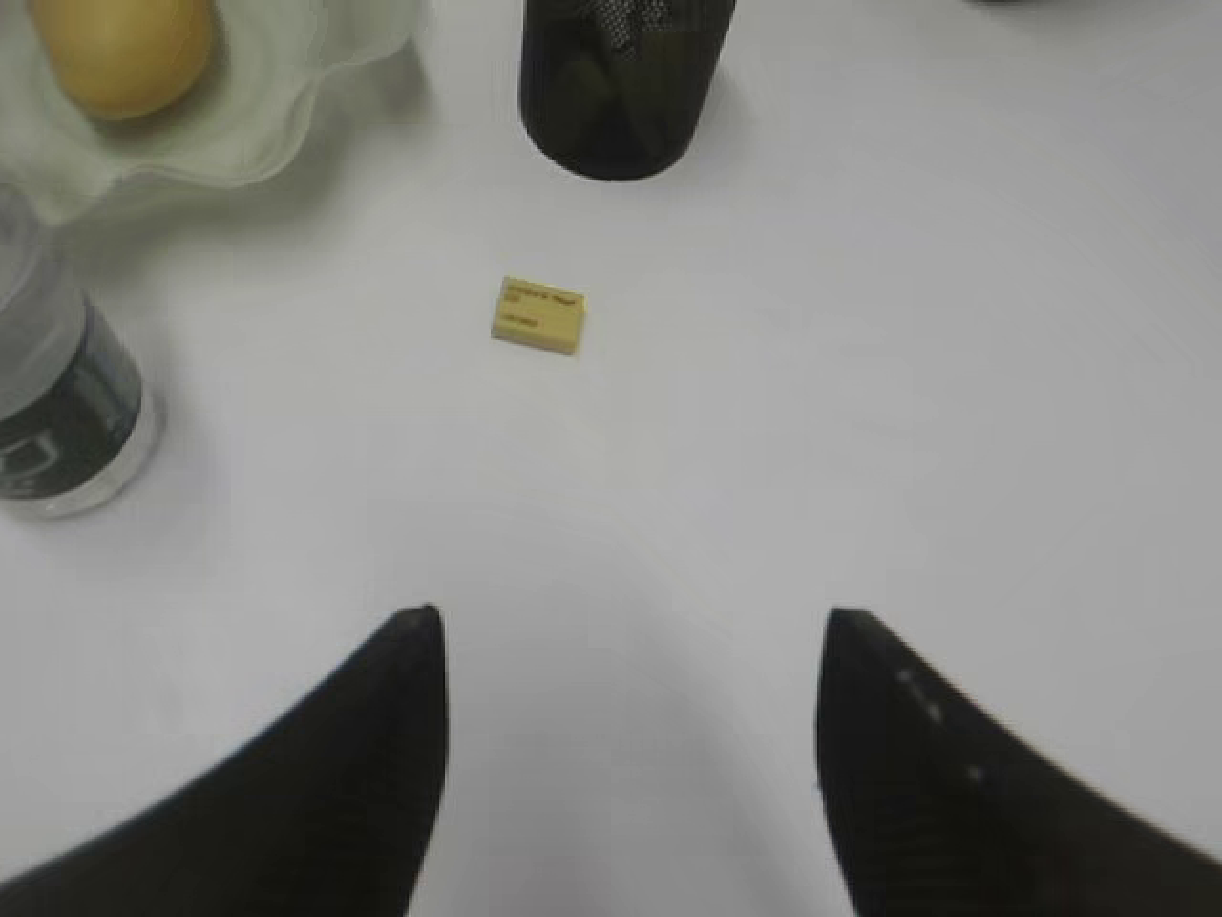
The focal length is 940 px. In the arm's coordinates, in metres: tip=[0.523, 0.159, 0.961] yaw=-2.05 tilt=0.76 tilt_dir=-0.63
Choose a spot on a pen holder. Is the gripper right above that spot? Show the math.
Pen holder: pixel (621, 79)
Spot straight below the gripper: (535, 757)
Error right in the image ≈ 0.019 m
Error up in the image ≈ 0.228 m
Image right, in the arm's axes = (cos(yaw), sin(yaw)) = (cos(-2.05), sin(-2.05)) = (-0.461, -0.887)
Image up, in the arm's axes = (-sin(yaw), cos(yaw)) = (0.887, -0.461)
Move = error right × image right + error up × image up = 0.019 × (-0.461, -0.887) + 0.228 × (0.887, -0.461) = (0.193, -0.122) m
New position = tip + move = (0.523, 0.159) + (0.193, -0.122) = (0.716, 0.037) m
Length of the move = √(0.193² + (-0.122)²) = 0.228 m
Lined up (within 0.02 m)? 0.228 ≥ 0.02, so no
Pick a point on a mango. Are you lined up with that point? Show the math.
Mango: pixel (121, 46)
Spot straight below the gripper: (535, 757)
Error right in the image ≈ -0.153 m
Error up in the image ≈ 0.228 m
Image right, in the arm's axes = (cos(yaw), sin(yaw)) = (cos(-2.05), sin(-2.05)) = (-0.461, -0.887)
Image up, in the arm's axes = (-sin(yaw), cos(yaw)) = (0.887, -0.461)
Move = error right × image right + error up × image up = -0.153 × (-0.461, -0.887) + 0.228 × (0.887, -0.461) = (0.273, 0.031) m
New position = tip + move = (0.523, 0.159) + (0.273, 0.031) = (0.796, 0.190) m
Length of the move = √(0.273² + 0.031²) = 0.275 m
Lined up (within 0.02 m)? 0.275 ≥ 0.02, so no
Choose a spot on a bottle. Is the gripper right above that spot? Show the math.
Bottle: pixel (58, 402)
Spot straight below the gripper: (535, 757)
Error right in the image ≈ -0.135 m
Error up in the image ≈ 0.086 m
Image right, in the arm's axes = (cos(yaw), sin(yaw)) = (cos(-2.05), sin(-2.05)) = (-0.461, -0.887)
Image up, in the arm's axes = (-sin(yaw), cos(yaw)) = (0.887, -0.461)
Move = error right × image right + error up × image up = -0.135 × (-0.461, -0.887) + 0.086 × (0.887, -0.461) = (0.139, 0.080) m
New position = tip + move = (0.523, 0.159) + (0.139, 0.080) = (0.662, 0.239) m
Length of the move = √(0.139² + 0.080²) = 0.160 m
Lined up (within 0.02 m)? 0.160 ≥ 0.02, so no
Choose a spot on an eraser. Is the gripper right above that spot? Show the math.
Eraser: pixel (539, 316)
Spot straight below the gripper: (535, 757)
Error right in the image ≈ -0.005 m
Error up in the image ≈ 0.151 m
Image right, in the arm's axes = (cos(yaw), sin(yaw)) = (cos(-2.05), sin(-2.05)) = (-0.461, -0.887)
Image up, in the arm's axes = (-sin(yaw), cos(yaw)) = (0.887, -0.461)
Move = error right × image right + error up × image up = -0.005 × (-0.461, -0.887) + 0.151 × (0.887, -0.461) = (0.136, -0.065) m
New position = tip + move = (0.523, 0.159) + (0.136, -0.065) = (0.659, 0.094) m
Length of the move = √(0.136² + (-0.065)²) = 0.151 m
Lined up (within 0.02 m)? 0.151 ≥ 0.02, so no
